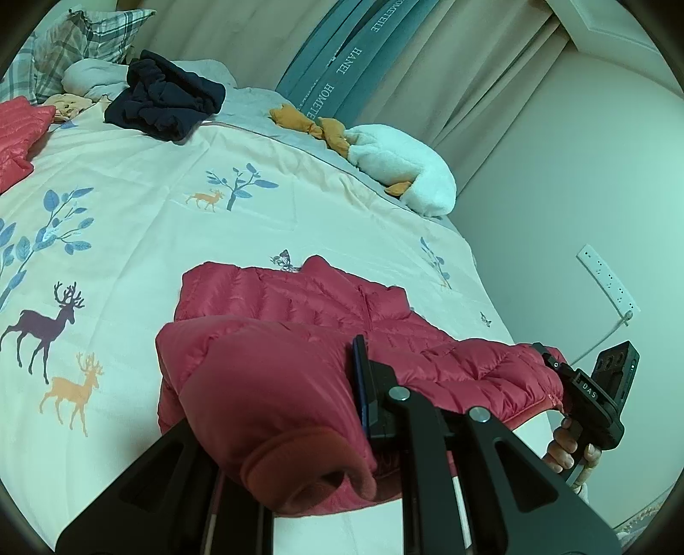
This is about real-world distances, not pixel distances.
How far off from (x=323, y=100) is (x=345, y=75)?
0.575 ft

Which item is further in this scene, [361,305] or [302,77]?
[302,77]

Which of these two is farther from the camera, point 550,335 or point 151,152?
point 550,335

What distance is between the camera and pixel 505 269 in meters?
1.178

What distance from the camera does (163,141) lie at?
16.98 inches

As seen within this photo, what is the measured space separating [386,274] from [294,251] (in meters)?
0.210

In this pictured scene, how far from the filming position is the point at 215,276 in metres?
0.225

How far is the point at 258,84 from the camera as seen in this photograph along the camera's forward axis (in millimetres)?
990

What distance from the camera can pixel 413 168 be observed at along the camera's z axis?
31.60 inches

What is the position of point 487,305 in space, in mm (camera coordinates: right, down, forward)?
(493, 93, 770)

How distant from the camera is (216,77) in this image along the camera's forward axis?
844mm

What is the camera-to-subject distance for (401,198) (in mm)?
840

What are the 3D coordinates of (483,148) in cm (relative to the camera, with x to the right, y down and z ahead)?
(91.6, -82.1, 134.3)

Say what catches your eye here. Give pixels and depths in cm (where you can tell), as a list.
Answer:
- red puffer jacket (324,311)
- deer-print bedspread (128,205): 27.7 cm
- dark navy garment (167,102): 38.9 cm
- white plush goose (402,170): 81.4 cm
- wall socket strip (606,278)

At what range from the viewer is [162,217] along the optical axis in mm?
302

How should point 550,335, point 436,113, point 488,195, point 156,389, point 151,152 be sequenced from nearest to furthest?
point 156,389 → point 151,152 → point 550,335 → point 436,113 → point 488,195

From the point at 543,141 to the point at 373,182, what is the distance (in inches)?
46.13

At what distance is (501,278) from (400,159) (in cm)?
84.9
